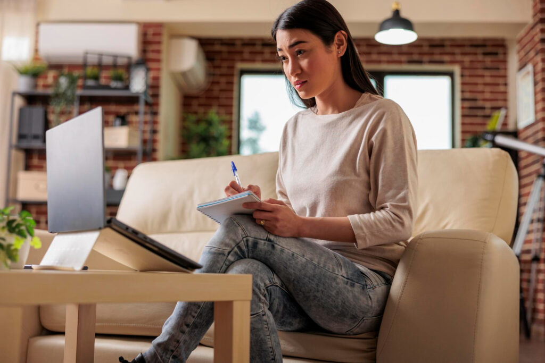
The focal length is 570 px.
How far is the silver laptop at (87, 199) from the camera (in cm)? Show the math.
Endpoints: (80, 114), (80, 269)
Physical size ≈ 26.3 cm
Apparent size = 269 − 114 = 155 px
Depth = focal length × physical size ÷ apparent size = 570 × 26.3 ÷ 155 = 96.7 cm
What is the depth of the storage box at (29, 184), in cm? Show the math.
Endpoints: (31, 170), (31, 202)
Physical size ≈ 26.6 cm
Apparent size = 202 − 170 = 32 px
Depth = focal length × physical size ÷ apparent size = 570 × 26.6 ÷ 32 = 473.8 cm
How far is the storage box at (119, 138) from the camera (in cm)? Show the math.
Endpoints: (104, 137), (139, 136)
Physical size ≈ 30.2 cm
Apparent size = √((139 − 104)² + (137 − 136)²) = 35 px
Depth = focal length × physical size ÷ apparent size = 570 × 30.2 ÷ 35 = 491.8 cm
